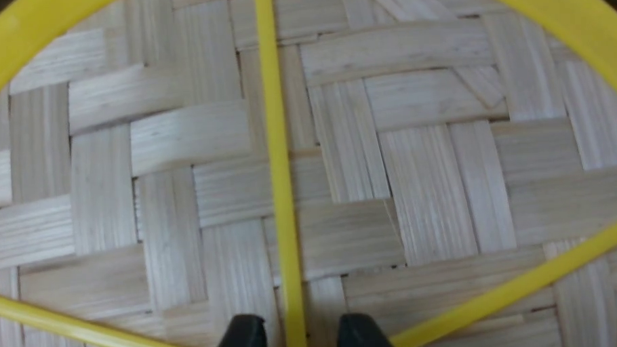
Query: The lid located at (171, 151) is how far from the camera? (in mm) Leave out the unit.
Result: 145
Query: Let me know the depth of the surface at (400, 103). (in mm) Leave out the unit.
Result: 146
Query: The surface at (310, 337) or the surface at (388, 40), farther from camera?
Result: surface at (388, 40)
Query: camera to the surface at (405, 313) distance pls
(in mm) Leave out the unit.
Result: 128
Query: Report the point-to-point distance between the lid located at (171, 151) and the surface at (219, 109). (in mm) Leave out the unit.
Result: 15
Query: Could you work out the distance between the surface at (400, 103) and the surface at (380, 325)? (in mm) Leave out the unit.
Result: 52
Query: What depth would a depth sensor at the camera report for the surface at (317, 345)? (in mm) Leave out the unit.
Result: 128
